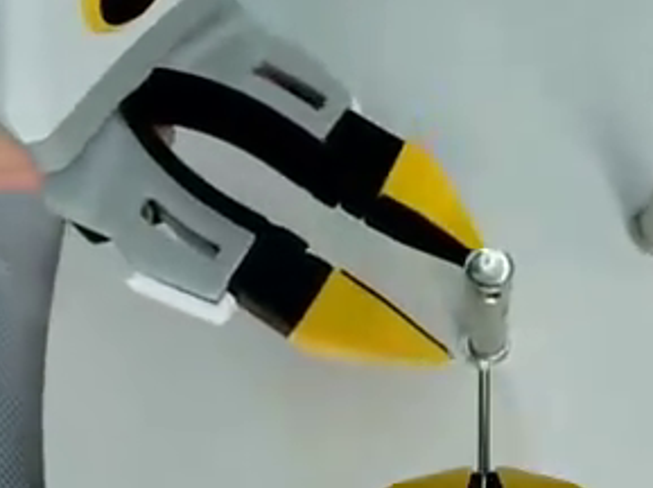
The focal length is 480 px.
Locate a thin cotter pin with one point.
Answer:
(482,441)

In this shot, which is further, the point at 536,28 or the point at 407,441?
the point at 536,28

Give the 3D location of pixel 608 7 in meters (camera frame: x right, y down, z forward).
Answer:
(0.185, -0.171, 0.262)

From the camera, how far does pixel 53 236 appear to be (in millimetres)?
289

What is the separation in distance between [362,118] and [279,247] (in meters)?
0.049

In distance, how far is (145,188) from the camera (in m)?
0.127

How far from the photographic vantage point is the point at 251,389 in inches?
7.50

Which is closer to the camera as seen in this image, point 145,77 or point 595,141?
point 145,77

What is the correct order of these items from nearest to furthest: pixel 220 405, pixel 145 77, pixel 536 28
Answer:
pixel 145 77 < pixel 220 405 < pixel 536 28

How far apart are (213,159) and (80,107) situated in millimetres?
163

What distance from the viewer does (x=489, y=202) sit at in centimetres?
20.5

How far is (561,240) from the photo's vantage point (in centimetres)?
18.5

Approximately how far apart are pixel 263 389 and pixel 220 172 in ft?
0.412

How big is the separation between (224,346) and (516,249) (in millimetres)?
133

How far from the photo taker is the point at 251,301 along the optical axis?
0.418 feet

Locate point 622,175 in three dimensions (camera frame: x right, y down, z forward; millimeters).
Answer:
(137, -34, 192)

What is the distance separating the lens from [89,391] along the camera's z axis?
21.4cm

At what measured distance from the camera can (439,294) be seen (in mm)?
188
